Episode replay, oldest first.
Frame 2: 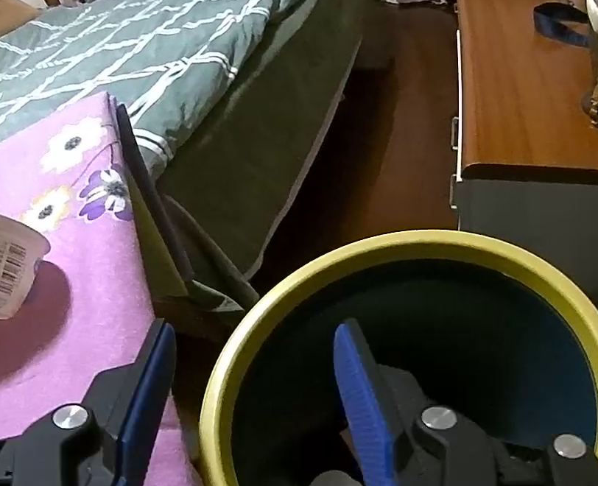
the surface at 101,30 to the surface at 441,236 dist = 178 centimetres
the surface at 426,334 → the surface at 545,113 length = 41 centimetres
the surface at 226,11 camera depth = 113 centimetres
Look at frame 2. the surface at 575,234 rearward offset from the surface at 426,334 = 20 centimetres
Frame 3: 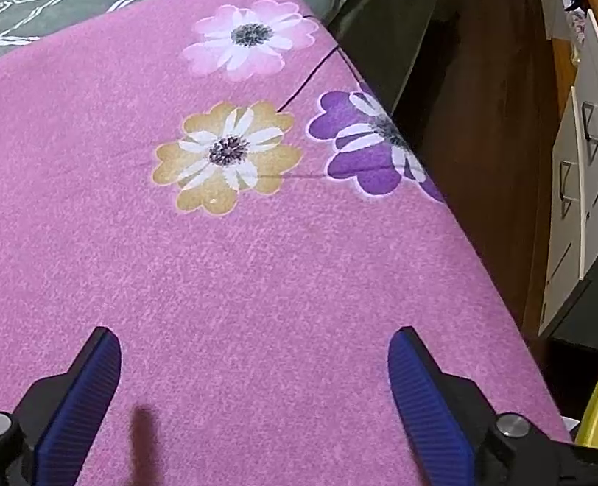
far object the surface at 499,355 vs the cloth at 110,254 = The cloth at 110,254
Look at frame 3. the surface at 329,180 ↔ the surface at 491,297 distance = 7 centimetres
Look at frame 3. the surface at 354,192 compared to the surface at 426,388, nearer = The surface at 426,388
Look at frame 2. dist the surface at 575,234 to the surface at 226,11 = 104 centimetres
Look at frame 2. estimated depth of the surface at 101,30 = 157 centimetres
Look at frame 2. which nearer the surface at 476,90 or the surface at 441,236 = The surface at 441,236
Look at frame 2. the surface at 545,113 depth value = 54 centimetres
